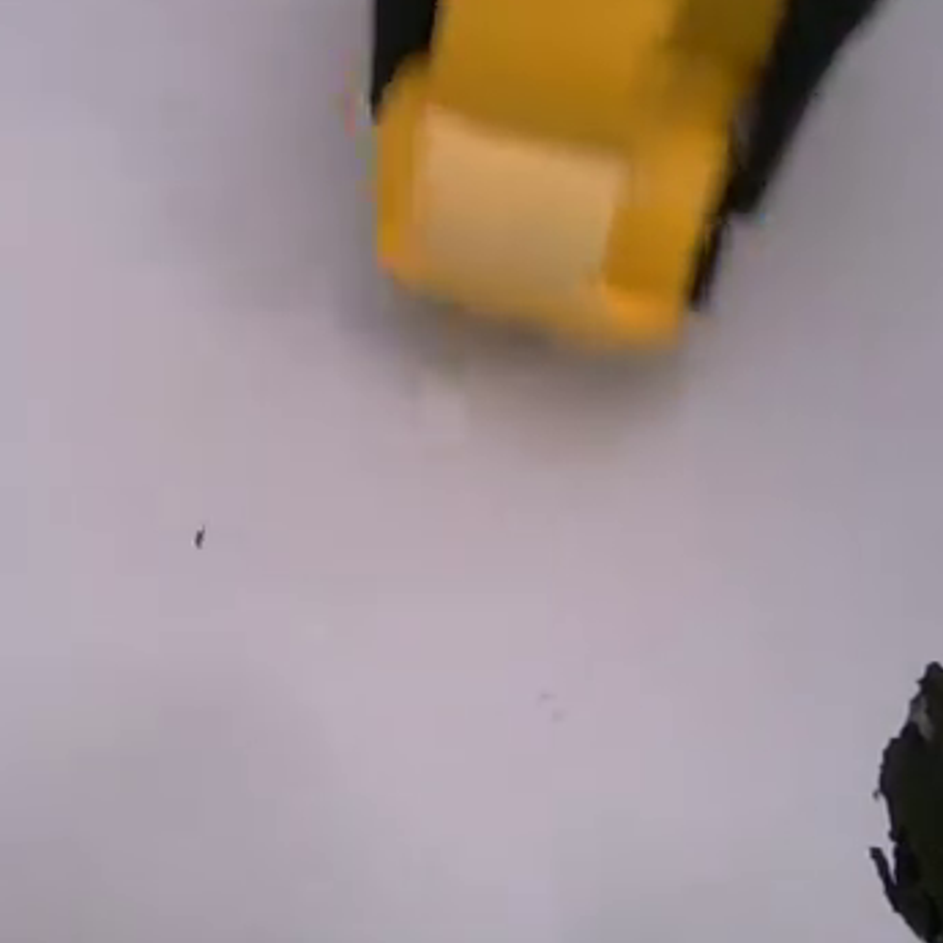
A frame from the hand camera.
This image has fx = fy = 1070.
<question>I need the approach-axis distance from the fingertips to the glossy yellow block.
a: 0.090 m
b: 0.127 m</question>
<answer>a: 0.090 m</answer>
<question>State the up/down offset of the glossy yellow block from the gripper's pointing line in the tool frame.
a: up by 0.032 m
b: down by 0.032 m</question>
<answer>a: up by 0.032 m</answer>
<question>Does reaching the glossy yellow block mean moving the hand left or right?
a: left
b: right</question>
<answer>b: right</answer>
